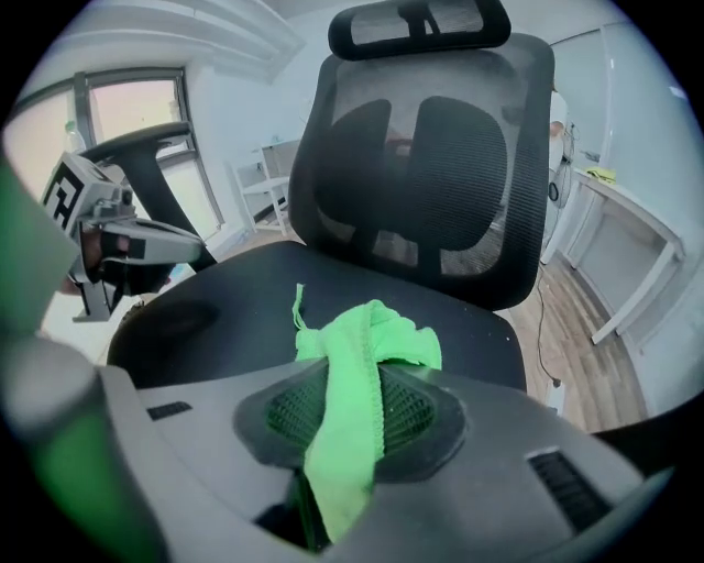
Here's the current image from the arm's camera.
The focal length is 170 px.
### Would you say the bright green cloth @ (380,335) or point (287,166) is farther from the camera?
point (287,166)

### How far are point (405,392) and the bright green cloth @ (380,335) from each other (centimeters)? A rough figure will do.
4 cm

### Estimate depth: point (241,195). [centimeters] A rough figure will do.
124 cm

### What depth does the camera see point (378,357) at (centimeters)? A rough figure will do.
9 cm

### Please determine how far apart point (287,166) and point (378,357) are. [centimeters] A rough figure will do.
211 cm

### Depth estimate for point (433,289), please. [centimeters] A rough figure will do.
26 cm

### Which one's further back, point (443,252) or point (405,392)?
point (443,252)

